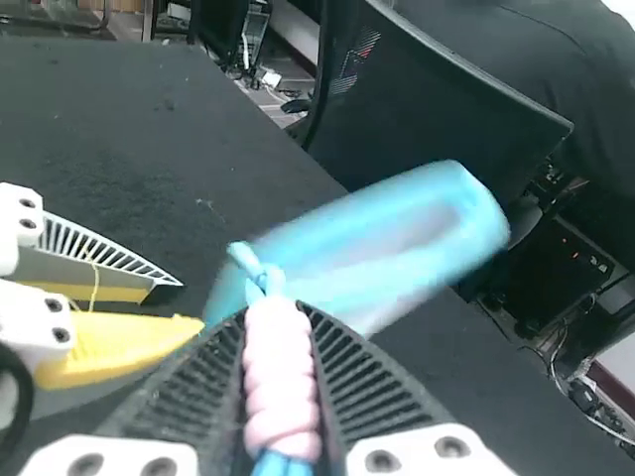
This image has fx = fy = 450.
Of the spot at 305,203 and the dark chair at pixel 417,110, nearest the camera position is the spot at 305,203.
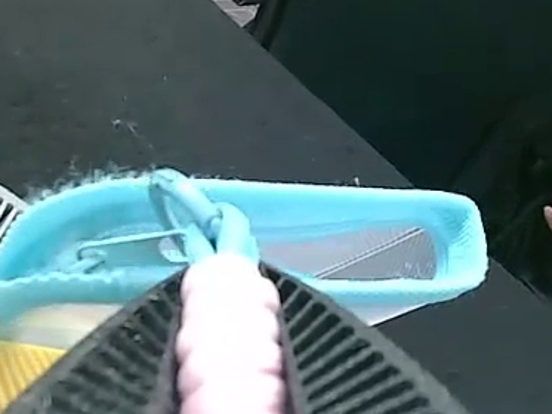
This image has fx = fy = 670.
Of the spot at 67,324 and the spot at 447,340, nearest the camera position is the spot at 67,324.
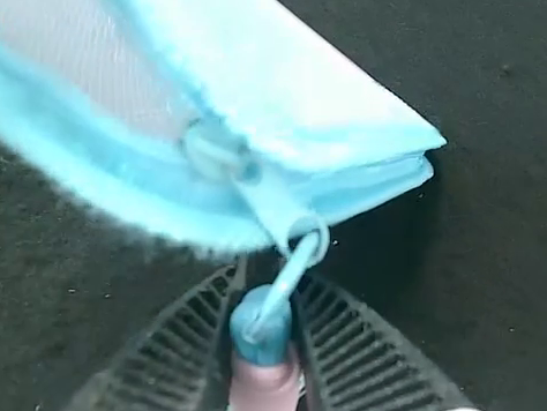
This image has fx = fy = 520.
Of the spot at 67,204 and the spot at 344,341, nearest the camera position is the spot at 344,341.
